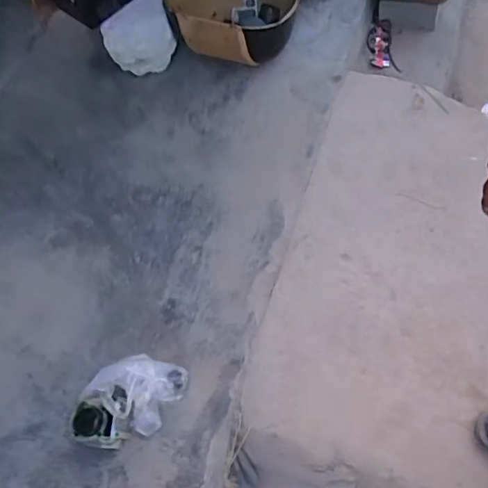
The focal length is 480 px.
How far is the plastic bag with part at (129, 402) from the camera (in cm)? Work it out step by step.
Endpoints: (78, 398), (181, 398)
True size: about 21.6 cm
Apparent size = 181 - 78 = 103 px
Distance = focal length * true size / apparent size = 480 * 21.6 / 103 = 100.7 cm
